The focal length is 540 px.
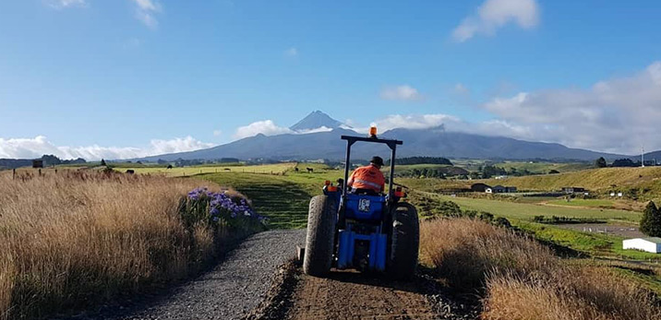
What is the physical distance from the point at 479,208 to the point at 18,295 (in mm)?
60199

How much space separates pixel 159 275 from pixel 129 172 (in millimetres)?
20662

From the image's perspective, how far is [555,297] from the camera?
23.1ft

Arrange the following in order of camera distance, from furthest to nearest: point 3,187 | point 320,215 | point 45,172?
1. point 45,172
2. point 3,187
3. point 320,215

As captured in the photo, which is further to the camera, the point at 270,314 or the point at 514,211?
the point at 514,211

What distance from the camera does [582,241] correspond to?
57795mm

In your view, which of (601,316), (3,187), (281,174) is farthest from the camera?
(281,174)

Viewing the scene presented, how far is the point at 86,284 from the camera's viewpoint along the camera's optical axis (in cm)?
833

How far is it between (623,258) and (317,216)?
5000 cm

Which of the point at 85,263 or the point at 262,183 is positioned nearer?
the point at 85,263

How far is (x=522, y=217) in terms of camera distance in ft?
235

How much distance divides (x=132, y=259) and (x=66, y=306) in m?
2.10

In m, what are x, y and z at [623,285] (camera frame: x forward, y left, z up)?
(9.22, -5.12, -2.19)

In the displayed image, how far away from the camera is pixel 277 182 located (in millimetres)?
54875

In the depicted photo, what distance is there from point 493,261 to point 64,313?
752 cm

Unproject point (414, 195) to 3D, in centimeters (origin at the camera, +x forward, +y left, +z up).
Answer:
(4605, -717, -302)

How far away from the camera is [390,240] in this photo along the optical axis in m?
10.3

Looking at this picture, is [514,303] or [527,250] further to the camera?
[527,250]

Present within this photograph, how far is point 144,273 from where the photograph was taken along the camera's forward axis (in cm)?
969

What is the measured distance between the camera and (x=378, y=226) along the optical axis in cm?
1066

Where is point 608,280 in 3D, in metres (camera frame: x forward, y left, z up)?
(9.33, -4.91, -2.14)

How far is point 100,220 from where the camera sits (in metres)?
11.0

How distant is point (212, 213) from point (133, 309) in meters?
9.57
